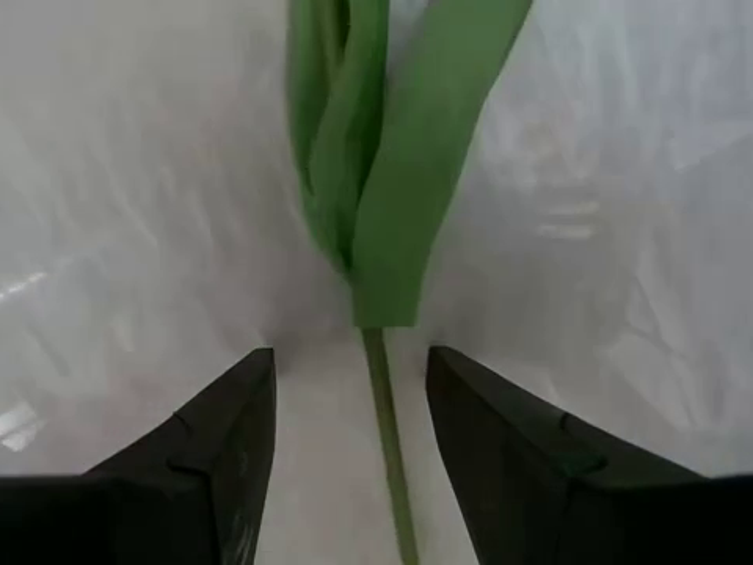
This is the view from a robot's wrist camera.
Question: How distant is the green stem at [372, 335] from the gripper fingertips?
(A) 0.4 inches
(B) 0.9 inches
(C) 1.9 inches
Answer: (A)

